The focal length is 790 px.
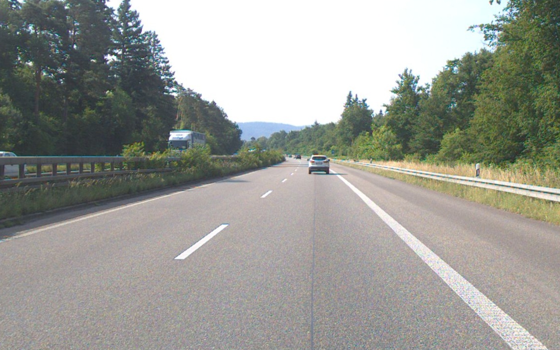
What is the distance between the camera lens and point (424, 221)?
18.4 meters

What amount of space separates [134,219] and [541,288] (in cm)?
1159

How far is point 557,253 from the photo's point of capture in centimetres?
1227

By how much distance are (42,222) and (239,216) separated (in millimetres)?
4603

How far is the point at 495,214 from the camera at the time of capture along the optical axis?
2065 centimetres

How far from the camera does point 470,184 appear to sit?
31626 millimetres

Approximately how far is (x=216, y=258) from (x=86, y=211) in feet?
33.9

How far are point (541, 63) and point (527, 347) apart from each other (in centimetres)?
5878

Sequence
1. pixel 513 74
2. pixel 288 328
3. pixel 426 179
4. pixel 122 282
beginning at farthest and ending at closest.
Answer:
1. pixel 513 74
2. pixel 426 179
3. pixel 122 282
4. pixel 288 328

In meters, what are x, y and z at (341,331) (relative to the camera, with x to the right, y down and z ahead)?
(0.53, 1.29, 6.86)

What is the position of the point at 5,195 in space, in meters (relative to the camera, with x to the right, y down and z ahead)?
(-5.97, 0.43, 17.83)

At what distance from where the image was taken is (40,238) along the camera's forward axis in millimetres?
14724

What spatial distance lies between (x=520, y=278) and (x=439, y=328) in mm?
3287

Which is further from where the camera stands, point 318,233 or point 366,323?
point 318,233

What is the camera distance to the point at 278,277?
9.99 metres

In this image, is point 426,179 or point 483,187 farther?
point 426,179

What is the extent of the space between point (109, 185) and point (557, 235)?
50.9 ft

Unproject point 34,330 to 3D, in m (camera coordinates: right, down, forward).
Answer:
(-2.10, 1.27, 7.03)

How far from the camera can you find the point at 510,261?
1138cm

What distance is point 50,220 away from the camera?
1865 centimetres

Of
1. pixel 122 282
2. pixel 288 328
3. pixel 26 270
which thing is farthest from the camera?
pixel 26 270

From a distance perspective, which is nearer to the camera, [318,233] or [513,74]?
[318,233]

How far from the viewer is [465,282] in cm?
952
